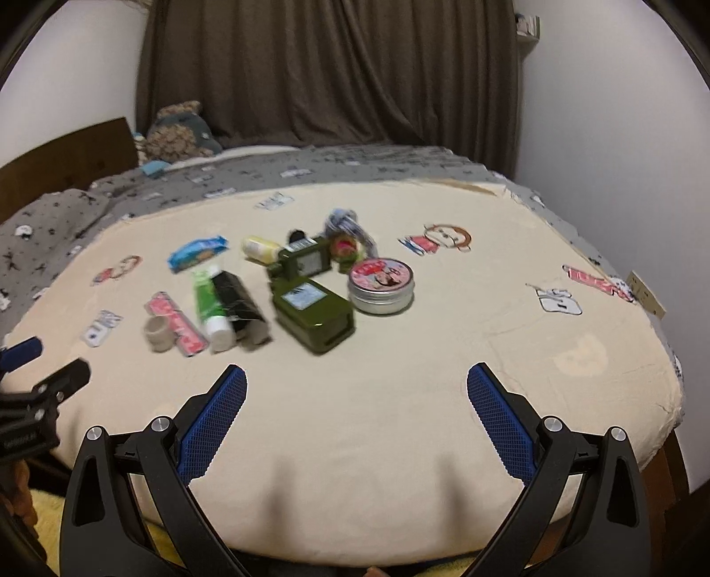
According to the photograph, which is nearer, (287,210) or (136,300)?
(136,300)

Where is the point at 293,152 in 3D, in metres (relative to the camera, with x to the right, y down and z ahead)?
(-0.260, -0.603, 1.056)

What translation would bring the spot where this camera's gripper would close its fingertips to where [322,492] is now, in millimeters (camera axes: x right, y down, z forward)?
(-21, 93, 13)

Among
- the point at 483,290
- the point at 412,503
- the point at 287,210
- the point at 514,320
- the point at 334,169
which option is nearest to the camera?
the point at 412,503

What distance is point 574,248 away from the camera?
37.1cm

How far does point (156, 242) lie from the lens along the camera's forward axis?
451 millimetres

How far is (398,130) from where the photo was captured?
1340 millimetres

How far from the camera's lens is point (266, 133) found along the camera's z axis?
1395 mm

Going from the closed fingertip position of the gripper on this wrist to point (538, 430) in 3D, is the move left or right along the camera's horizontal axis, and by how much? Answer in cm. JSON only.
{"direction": "right", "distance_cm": 5.5}

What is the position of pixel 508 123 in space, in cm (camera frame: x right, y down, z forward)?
(98.7, -107.4, 128.3)

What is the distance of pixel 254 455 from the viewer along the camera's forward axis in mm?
159

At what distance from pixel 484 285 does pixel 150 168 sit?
5.218 ft

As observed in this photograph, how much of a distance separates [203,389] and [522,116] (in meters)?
2.07

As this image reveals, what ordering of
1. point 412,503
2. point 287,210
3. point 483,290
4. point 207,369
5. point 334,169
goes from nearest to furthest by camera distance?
point 412,503
point 207,369
point 483,290
point 287,210
point 334,169

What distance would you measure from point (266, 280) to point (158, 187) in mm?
971

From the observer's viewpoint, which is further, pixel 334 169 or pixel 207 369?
pixel 334 169

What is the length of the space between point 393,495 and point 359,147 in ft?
4.41

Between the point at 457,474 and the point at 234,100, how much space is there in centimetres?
190.1

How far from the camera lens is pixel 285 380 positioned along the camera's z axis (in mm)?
211

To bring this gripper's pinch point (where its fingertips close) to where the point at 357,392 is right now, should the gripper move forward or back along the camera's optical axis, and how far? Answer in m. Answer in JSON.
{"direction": "forward", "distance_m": 0.072}

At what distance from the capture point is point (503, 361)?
0.21 m

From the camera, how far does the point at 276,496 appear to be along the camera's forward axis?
0.454 feet

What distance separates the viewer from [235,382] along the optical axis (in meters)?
0.10

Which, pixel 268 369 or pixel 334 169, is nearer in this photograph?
pixel 268 369

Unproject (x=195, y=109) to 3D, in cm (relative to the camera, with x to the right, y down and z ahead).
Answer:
(-100.9, -116.7, 123.4)

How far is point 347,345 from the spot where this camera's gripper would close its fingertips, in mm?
112

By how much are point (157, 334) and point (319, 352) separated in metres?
0.17
